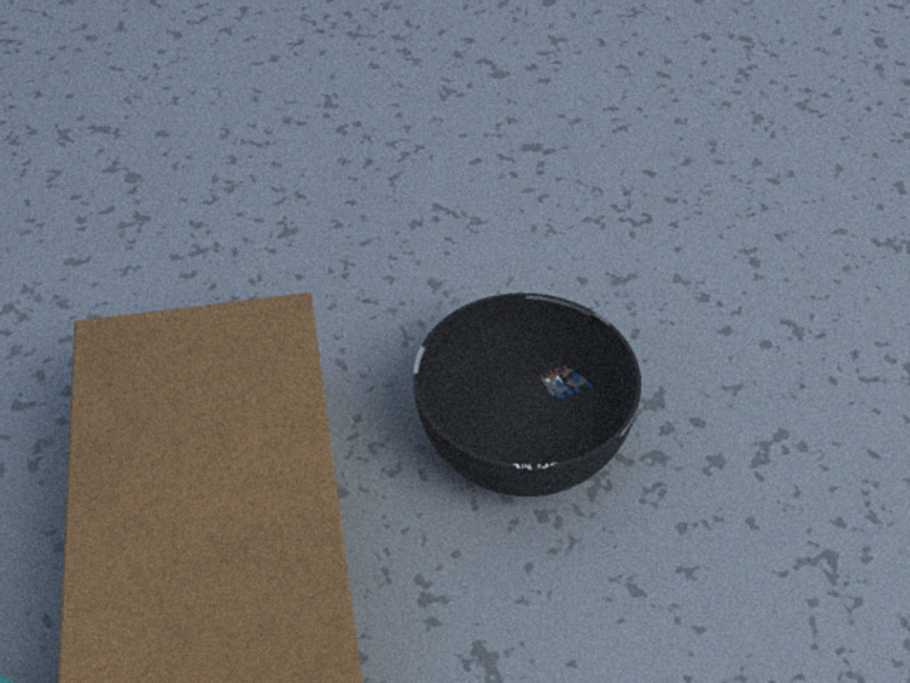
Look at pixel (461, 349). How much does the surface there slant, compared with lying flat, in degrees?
around 71 deg

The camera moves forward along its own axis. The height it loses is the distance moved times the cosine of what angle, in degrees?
around 41 deg

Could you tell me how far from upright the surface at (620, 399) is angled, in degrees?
around 20 deg

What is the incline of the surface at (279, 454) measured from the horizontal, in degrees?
around 0 deg

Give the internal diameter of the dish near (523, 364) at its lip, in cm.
around 7.3 centimeters

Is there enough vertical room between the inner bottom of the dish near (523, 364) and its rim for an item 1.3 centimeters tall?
yep

